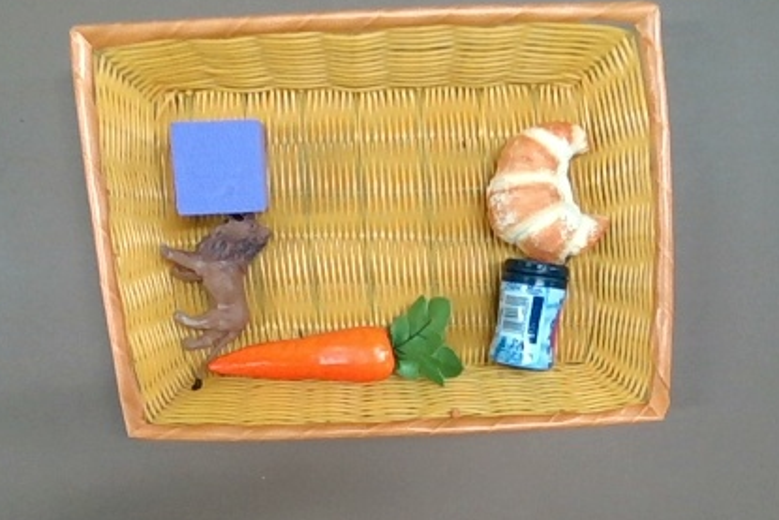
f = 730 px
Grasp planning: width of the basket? ~39.5 cm
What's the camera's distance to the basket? ~54.3 cm
